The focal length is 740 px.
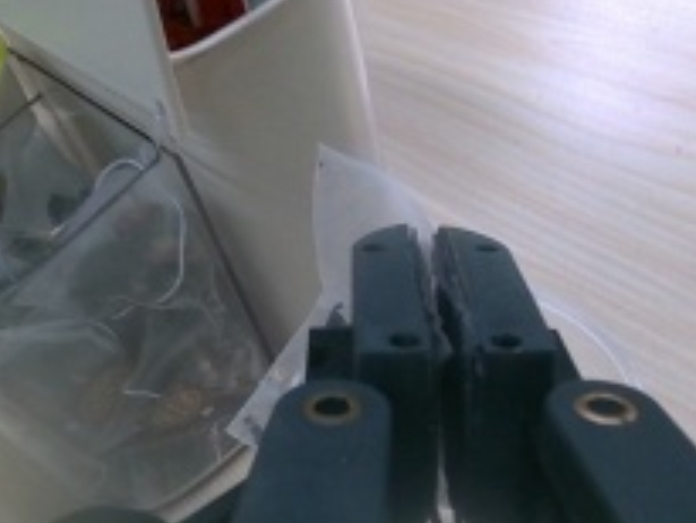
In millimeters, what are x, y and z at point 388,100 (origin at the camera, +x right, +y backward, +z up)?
(21, -373, 82)

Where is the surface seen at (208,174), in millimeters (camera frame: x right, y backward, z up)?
(-35, -187, 22)

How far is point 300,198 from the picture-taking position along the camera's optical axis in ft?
0.697

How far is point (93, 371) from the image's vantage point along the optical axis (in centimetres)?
20.0

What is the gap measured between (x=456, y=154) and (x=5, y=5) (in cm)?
19.4

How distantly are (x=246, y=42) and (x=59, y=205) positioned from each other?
10.8cm

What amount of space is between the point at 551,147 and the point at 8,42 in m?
0.218

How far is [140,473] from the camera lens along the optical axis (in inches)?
9.03

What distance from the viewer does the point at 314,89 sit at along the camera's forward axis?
0.647 feet

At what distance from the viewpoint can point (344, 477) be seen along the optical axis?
6.2 centimetres

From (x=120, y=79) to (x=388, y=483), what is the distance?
141 mm

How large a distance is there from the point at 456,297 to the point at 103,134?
0.152 m

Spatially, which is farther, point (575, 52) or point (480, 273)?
point (575, 52)

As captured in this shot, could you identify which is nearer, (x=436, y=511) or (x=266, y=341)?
(x=436, y=511)

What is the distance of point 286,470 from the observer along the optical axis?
0.205ft

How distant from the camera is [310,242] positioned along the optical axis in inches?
8.83

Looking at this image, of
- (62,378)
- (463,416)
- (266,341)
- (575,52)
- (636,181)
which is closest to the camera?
(463,416)

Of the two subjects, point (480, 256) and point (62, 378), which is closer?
point (480, 256)

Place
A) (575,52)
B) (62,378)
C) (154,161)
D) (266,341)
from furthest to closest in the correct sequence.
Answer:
(575,52), (266,341), (62,378), (154,161)

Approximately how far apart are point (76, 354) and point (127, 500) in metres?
0.064

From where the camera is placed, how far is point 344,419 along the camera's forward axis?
0.069 metres

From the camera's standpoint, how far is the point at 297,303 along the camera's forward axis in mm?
233

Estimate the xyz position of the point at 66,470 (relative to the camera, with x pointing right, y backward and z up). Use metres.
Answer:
(-0.085, -0.224, -0.063)
